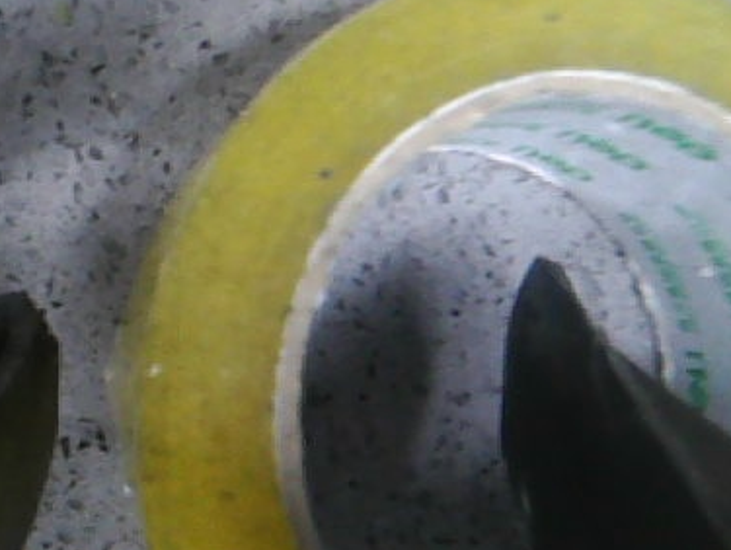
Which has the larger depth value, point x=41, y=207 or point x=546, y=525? point x=41, y=207
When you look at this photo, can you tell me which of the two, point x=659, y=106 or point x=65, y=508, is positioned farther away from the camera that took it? point x=65, y=508
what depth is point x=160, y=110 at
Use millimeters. 150 mm
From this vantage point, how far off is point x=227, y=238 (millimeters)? 101 mm
